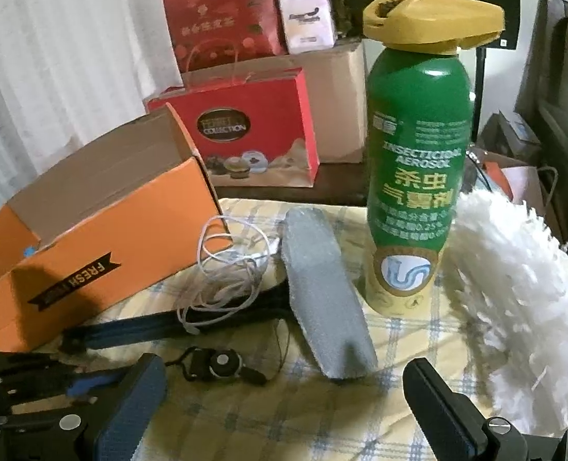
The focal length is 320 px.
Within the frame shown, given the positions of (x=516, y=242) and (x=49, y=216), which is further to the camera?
(x=49, y=216)

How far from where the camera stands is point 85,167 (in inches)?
15.71

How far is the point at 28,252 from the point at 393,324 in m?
0.392

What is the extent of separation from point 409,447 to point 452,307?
111mm

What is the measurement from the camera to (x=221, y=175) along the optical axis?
69.9cm

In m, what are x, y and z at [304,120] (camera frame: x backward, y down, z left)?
(-0.579, -0.209, -0.038)

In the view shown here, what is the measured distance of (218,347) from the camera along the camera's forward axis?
22.0 cm

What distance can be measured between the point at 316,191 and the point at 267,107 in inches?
8.04

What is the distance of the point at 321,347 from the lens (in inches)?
6.88

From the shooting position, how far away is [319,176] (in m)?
0.699

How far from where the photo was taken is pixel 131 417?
0.073m

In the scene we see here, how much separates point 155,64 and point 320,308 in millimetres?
675

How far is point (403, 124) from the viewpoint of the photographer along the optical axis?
0.124 m

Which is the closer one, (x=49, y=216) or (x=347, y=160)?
(x=49, y=216)

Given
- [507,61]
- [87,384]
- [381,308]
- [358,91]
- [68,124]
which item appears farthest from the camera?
[507,61]

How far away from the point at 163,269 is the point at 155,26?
1.907 feet

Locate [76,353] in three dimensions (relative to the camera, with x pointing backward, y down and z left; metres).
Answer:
(-0.229, 0.106, 0.190)

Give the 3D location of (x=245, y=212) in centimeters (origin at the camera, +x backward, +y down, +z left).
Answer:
(-33.2, -1.9, 4.0)

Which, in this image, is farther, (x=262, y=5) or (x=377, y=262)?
(x=262, y=5)

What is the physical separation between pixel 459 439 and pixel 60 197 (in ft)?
1.719

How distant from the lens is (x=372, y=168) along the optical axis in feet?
0.517

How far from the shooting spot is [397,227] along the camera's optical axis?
16.3 cm

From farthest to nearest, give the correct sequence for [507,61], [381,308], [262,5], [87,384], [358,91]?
1. [507,61]
2. [358,91]
3. [262,5]
4. [381,308]
5. [87,384]
